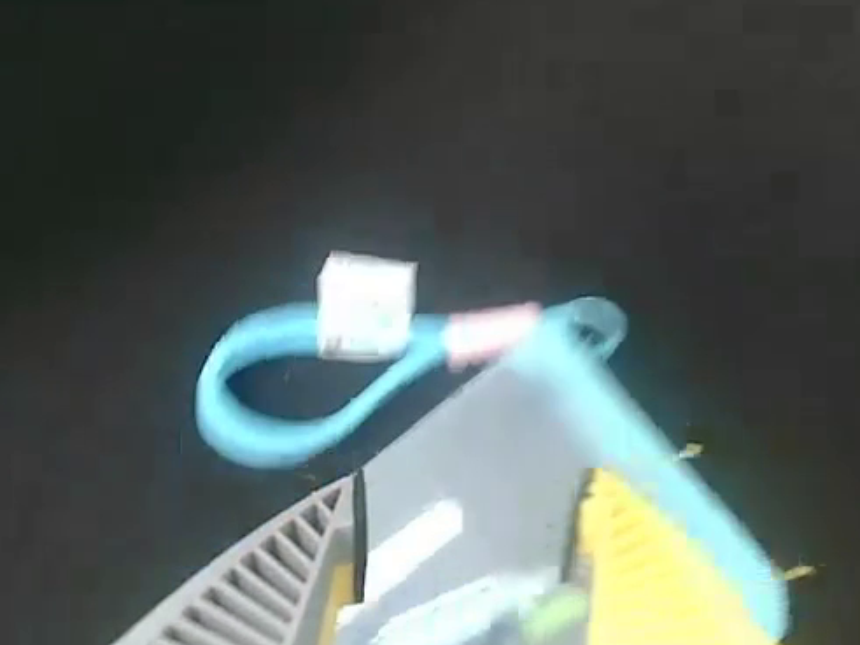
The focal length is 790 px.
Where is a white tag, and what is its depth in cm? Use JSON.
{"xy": [368, 305], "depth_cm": 29.6}
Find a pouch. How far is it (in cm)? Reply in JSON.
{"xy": [463, 628], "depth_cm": 26.1}
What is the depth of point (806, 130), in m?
0.322
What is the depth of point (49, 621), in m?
0.261
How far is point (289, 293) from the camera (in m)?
0.298
